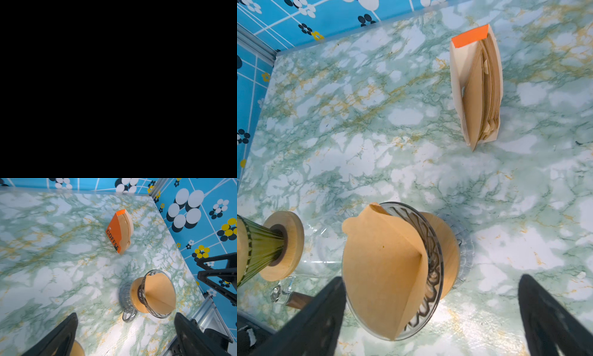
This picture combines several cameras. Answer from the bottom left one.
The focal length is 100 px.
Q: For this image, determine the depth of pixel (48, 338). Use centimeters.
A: It's roughly 6.9 centimeters from the lens.
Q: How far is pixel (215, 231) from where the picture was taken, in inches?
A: Roughly 18.5 inches.
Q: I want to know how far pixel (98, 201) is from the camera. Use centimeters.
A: That's 47.4 centimeters.
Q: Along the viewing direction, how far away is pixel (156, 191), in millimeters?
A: About 649 millimeters from the camera.
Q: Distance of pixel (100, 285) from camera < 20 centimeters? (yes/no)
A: no
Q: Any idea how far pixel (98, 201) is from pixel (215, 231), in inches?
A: They're about 24.1 inches apart.
